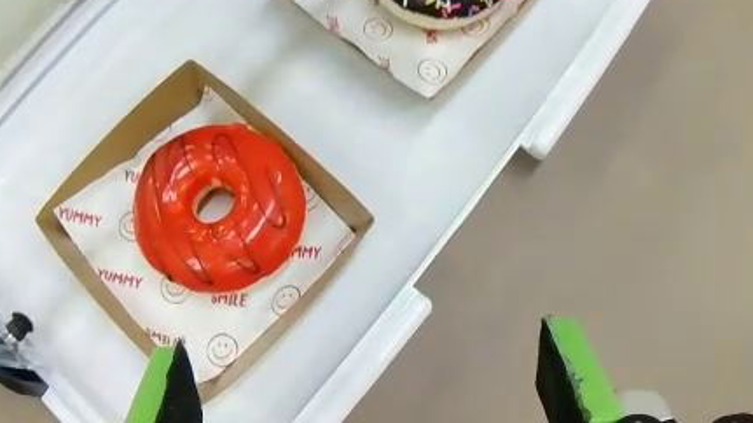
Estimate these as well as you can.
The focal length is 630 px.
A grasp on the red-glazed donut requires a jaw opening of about 92 millimeters.
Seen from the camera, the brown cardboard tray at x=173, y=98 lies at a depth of 357 millimeters.
